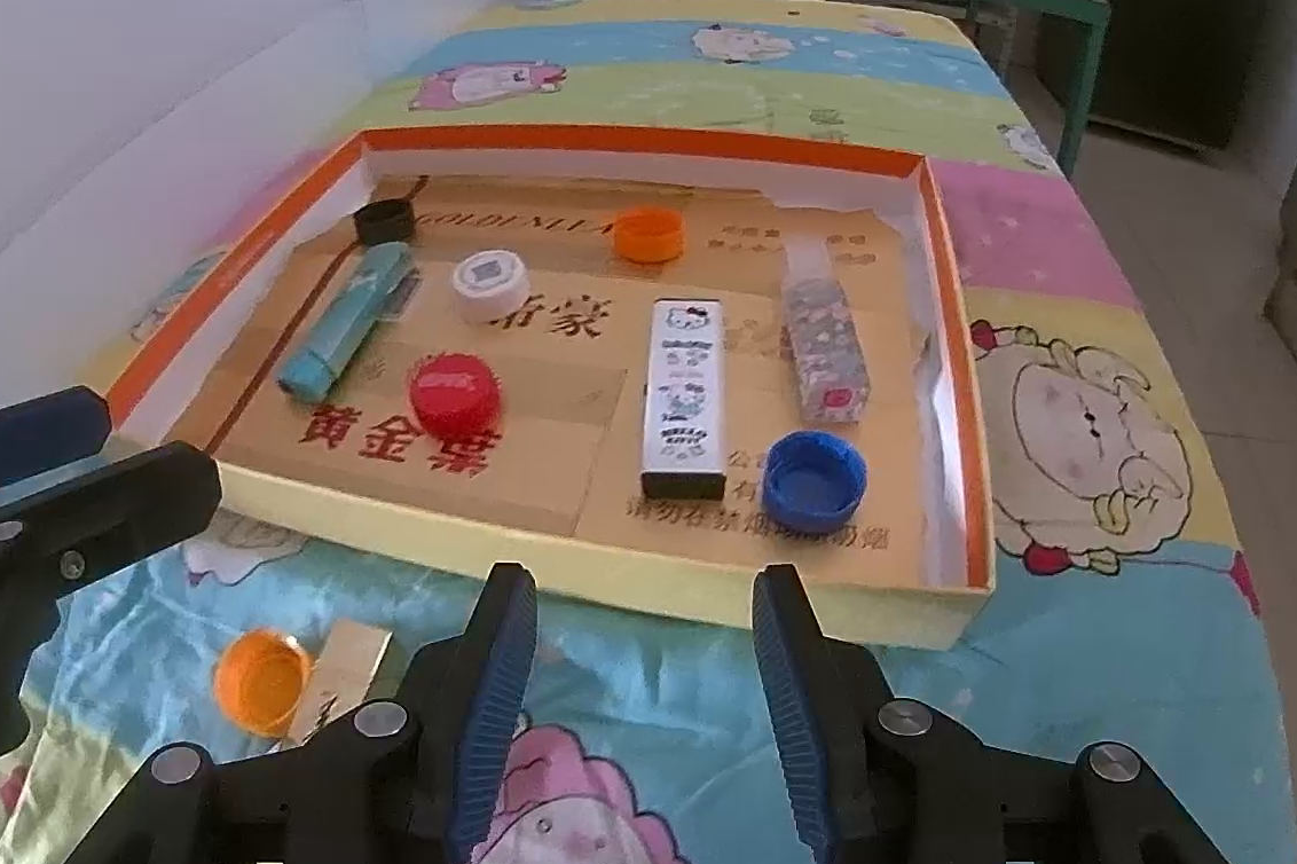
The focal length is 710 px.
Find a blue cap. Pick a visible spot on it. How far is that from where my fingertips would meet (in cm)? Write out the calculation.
Where the fingertips would meet: at (655, 594), depth ≈ 12.9 cm
Blue cap: at (811, 492), depth ≈ 20.7 cm
Forward = object depth - fingertip depth = 20.7 - 12.9 = 7.8 cm
Right of the fingertips ≈ 4.7 cm
Down from the fingertips ≈ -0.9 cm
Distance = √(forward² + right² + down²) = √(7.8² + 4.7² + (-0.9)²) = 9.2 cm
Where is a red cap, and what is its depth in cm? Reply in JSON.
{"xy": [455, 398], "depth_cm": 22.7}
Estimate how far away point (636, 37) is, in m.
0.54
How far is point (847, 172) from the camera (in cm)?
31.4
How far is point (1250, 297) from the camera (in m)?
1.10
